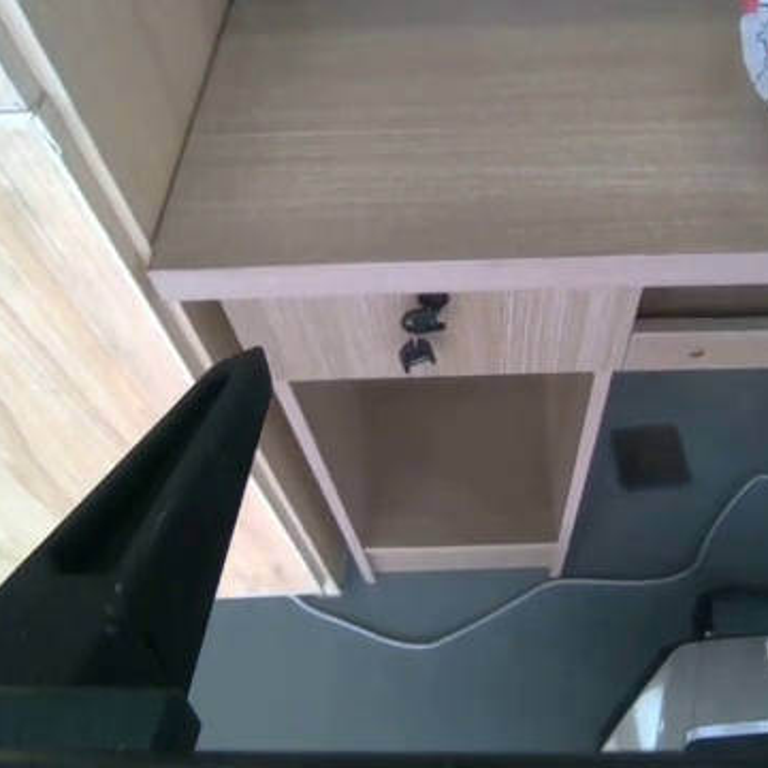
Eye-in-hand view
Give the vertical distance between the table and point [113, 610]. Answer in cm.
About 24.2 cm.
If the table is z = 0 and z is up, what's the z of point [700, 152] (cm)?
About 0.0 cm.
